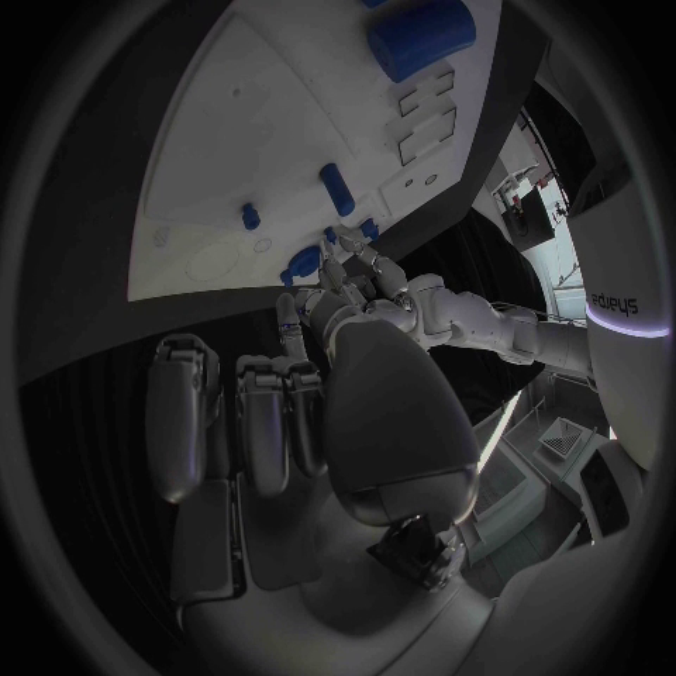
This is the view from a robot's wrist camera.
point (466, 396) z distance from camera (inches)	46.5
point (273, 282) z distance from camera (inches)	12.4
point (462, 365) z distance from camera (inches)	45.5
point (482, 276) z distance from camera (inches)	45.4
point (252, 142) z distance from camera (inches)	3.5
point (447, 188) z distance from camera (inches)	11.5
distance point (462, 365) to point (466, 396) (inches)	8.2
